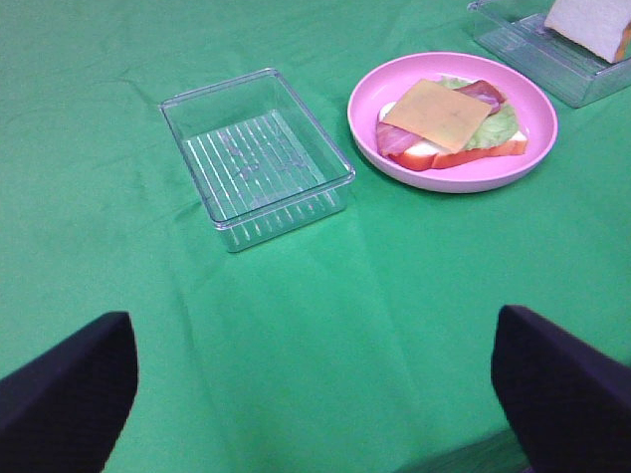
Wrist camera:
- How far back from the lens is the surface at (276, 155)? A rough figure will do.
- 52 cm or so.
- Let me know the depth of the surface at (621, 163). A rough figure will do.
- Looks like 49 cm.
- Could you tell me how far apart the surface at (69, 402) and the surface at (276, 155) really are? A rough figure will do.
- Best guess: 44 cm.
